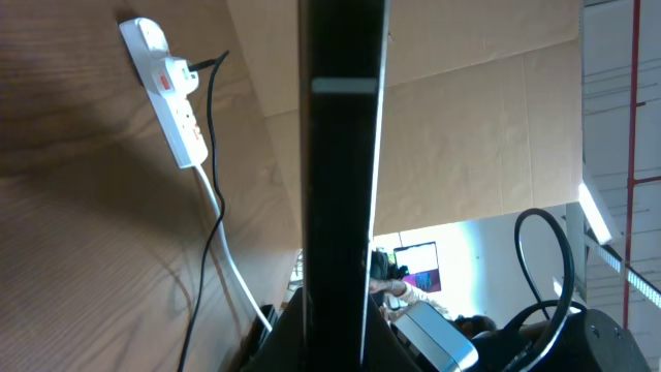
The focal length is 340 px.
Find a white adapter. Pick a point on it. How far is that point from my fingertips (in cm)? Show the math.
Where the fingertips would meet: pixel (329, 305), depth ≈ 9.5 cm
White adapter: pixel (170, 82), depth ≈ 43.9 cm
Ahead = object depth − fingertip depth = 43.9 − 9.5 = 34.4 cm
Right of the fingertips ≈ -21.3 cm
Down from the fingertips ≈ -17.1 cm
Total distance = √(ahead² + right² + down²) = √(34.4² + (-21.3)² + (-17.1)²) = 43.9 cm
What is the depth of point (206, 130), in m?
0.600
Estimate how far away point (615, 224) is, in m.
2.847
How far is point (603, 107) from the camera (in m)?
2.713
